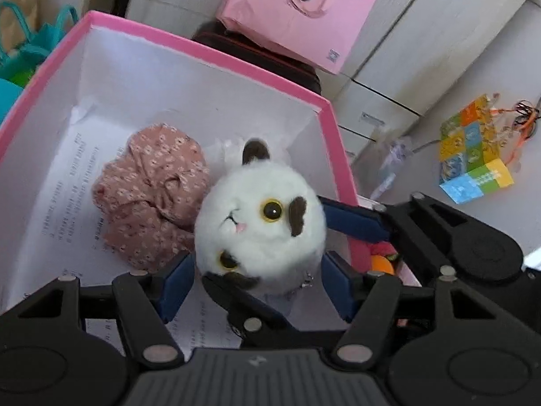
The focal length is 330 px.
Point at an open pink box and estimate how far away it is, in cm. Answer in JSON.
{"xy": [207, 55], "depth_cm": 22.8}
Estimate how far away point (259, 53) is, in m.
0.739
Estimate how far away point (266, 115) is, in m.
0.266
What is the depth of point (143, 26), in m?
0.207
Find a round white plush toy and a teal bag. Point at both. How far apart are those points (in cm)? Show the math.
Round white plush toy: at (261, 226), depth ≈ 14.5 cm
Teal bag: at (17, 66), depth ≈ 64.4 cm
Offset in the image plane ≈ 67.6 cm
Depth offset = 64.4 - 14.5 = 49.9 cm
Total distance = sqrt(offset in the image plane^2 + depth offset^2) = sqrt(67.6^2 + 49.9^2) = 84.0 cm
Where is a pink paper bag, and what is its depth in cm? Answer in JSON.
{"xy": [296, 0], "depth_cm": 66.3}
